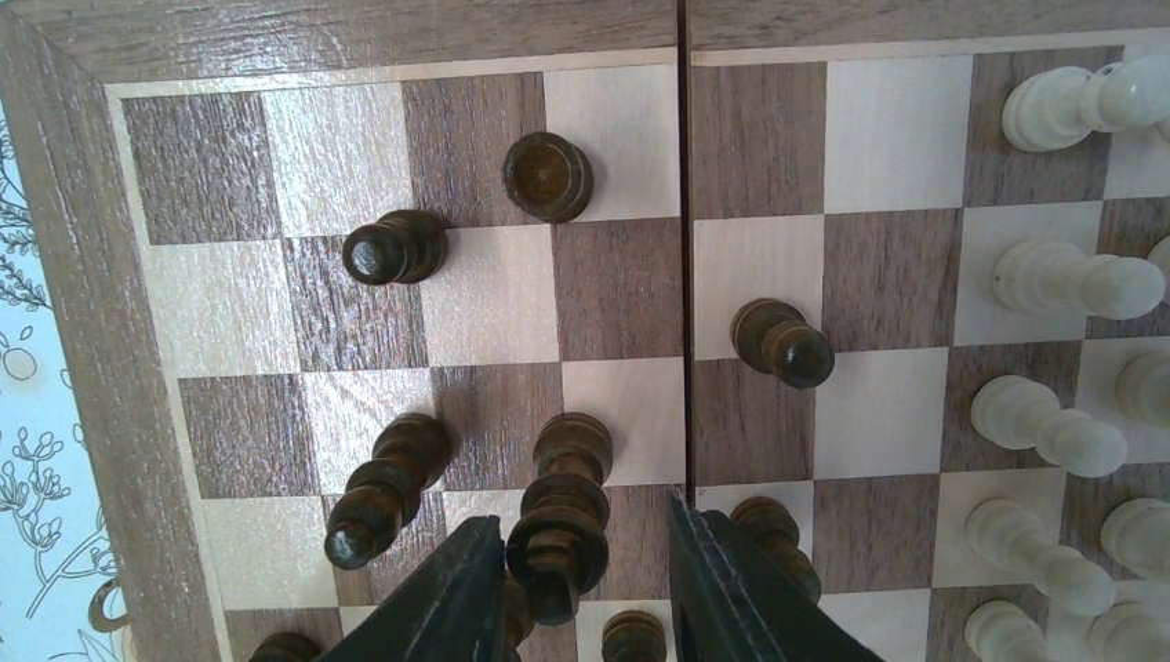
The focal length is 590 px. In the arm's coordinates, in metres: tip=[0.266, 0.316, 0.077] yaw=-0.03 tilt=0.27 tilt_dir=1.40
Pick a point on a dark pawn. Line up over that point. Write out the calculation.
Dark pawn: at (781, 345)
Spot straight below the gripper: (599, 546)
Error right in the picture ≈ 0.034 m
Error up in the picture ≈ 0.029 m
Picture right, in the arm's axes = (cos(yaw), sin(yaw)) = (cos(-0.03), sin(-0.03)) = (1.000, -0.030)
Picture up, in the arm's axes = (-sin(yaw), cos(yaw)) = (0.030, 1.000)
Move = error right × picture right + error up × picture up = 0.034 × (1.000, -0.030) + 0.029 × (0.030, 1.000) = (0.035, 0.028) m
New position = tip + move = (0.266, 0.316) + (0.035, 0.028) = (0.301, 0.344) m
Length of the move = √(0.035² + 0.028²) = 0.045 m
Lined up before the move (within 0.02 m)? 0.045 ≥ 0.02, so no
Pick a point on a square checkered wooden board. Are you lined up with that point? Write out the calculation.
Square checkered wooden board: at (867, 193)
Spot straight below the gripper: (599, 546)
Error right in the picture ≈ 0.059 m
Error up in the picture ≈ 0.058 m
Picture right, in the arm's axes = (cos(yaw), sin(yaw)) = (cos(-0.03), sin(-0.03)) = (1.000, -0.030)
Picture up, in the arm's axes = (-sin(yaw), cos(yaw)) = (0.030, 1.000)
Move = error right × picture right + error up × picture up = 0.059 × (1.000, -0.030) + 0.058 × (0.030, 1.000) = (0.061, 0.056) m
New position = tip + move = (0.266, 0.316) + (0.061, 0.056) = (0.327, 0.372) m
Length of the move = √(0.061² + 0.056²) = 0.083 m
Lined up (within 0.02 m)? 0.083 ≥ 0.02, so no
